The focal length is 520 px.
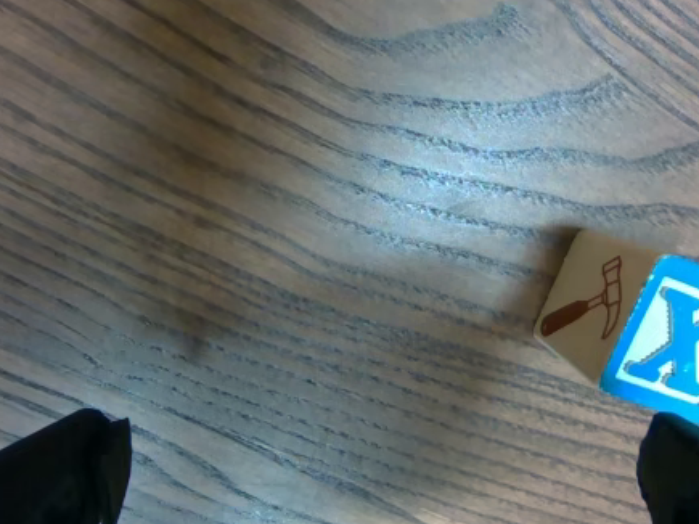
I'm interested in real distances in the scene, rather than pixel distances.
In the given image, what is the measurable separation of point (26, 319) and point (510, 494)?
132 mm

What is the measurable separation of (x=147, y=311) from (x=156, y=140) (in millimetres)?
39

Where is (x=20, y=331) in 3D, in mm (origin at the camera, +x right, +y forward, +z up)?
(-76, 122, -16)

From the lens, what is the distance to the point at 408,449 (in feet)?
0.454

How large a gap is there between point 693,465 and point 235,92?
0.109m

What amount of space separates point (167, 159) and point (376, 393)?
76 mm

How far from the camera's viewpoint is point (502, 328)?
134 mm

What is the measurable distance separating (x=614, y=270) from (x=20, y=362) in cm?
13.6

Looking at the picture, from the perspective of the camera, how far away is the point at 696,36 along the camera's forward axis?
12.2 cm

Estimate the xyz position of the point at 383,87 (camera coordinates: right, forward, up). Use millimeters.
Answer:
(8, 118, 40)

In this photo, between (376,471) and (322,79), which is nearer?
(322,79)

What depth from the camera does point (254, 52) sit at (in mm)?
114

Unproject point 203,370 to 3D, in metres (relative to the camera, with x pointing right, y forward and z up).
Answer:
(-0.035, 0.128, -0.026)

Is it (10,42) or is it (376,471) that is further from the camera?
(376,471)

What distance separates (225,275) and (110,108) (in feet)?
0.145

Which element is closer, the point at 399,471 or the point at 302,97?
the point at 302,97

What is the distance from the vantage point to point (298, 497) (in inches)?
5.44

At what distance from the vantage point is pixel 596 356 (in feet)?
0.354

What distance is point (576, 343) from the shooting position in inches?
4.53

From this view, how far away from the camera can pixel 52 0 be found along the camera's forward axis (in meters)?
0.108

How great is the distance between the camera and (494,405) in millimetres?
138
